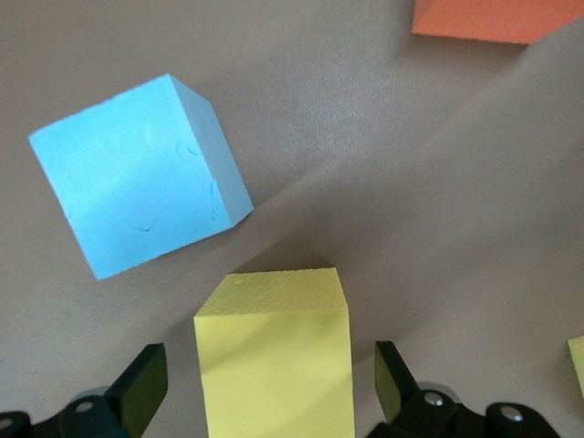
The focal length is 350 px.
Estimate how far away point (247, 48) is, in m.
0.179
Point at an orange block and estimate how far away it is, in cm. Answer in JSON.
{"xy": [493, 18], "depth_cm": 14.1}
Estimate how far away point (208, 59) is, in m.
0.180
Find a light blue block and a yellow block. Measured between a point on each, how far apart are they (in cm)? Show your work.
Light blue block: at (137, 174), depth: about 13.1 cm
Yellow block: at (274, 347), depth: about 13.7 cm
Difference in the image plane: about 8.3 cm
Depth difference = 13.7 - 13.1 = 0.6 cm
Distance = sqrt(difference in the image plane^2 + depth difference^2) = sqrt(8.3^2 + 0.6^2) = 8.3 cm
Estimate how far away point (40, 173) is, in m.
0.191
